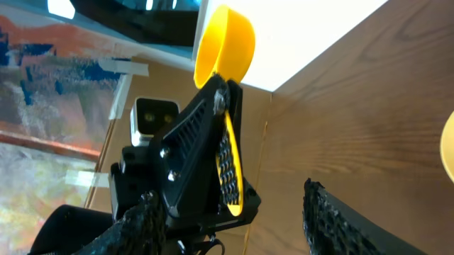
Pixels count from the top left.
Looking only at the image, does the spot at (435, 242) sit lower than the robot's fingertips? Yes
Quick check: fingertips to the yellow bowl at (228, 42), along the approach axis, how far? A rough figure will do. Roughly 0.09 meters
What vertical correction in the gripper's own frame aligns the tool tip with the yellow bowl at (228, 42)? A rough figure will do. Up: 0.06 meters
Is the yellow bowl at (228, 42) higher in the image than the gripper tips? Yes
